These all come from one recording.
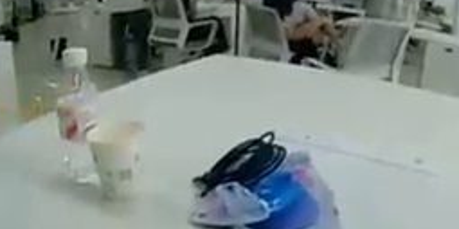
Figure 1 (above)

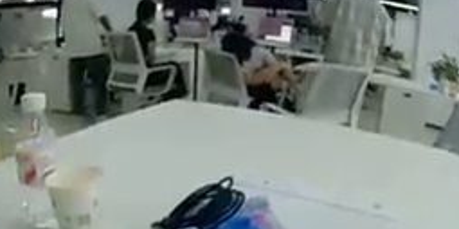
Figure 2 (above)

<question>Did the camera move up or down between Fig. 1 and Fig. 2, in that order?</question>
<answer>up</answer>
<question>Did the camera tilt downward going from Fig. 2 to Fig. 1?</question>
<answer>yes</answer>
